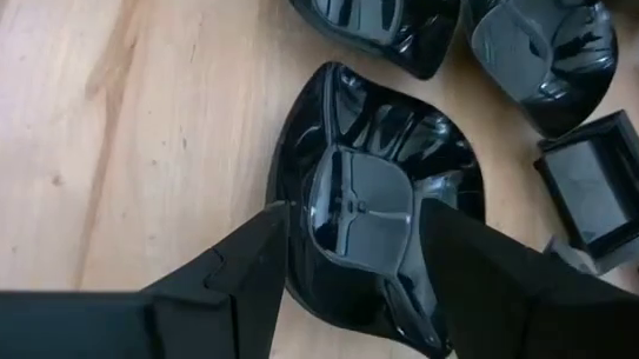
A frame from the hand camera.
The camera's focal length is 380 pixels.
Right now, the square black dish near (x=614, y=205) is 14.8 centimeters from the gripper tips.
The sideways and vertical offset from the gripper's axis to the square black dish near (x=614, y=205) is 13.1 centimeters to the right and 3.2 centimeters down.
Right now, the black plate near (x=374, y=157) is 3.0 centimeters from the gripper tips.
